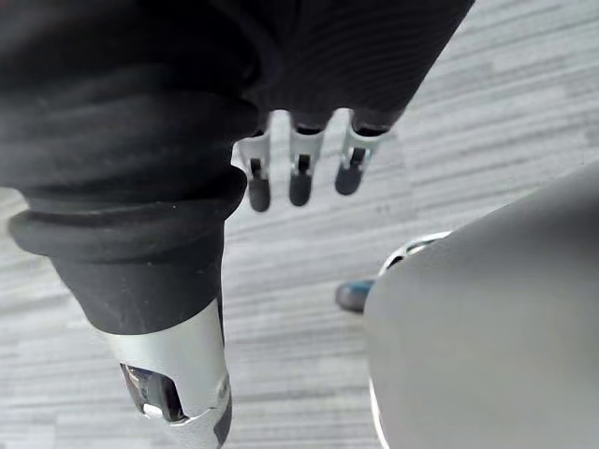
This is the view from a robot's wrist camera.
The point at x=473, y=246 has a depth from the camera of 16.5 cm.
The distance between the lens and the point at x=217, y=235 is 7.1 cm.
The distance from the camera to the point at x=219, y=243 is 7.4 cm.
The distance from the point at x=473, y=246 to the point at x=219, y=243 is 15.4 cm.
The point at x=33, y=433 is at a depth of 76.9 cm.
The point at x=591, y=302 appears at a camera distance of 11.5 cm.
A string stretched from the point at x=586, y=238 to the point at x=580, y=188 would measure 2.8 cm.
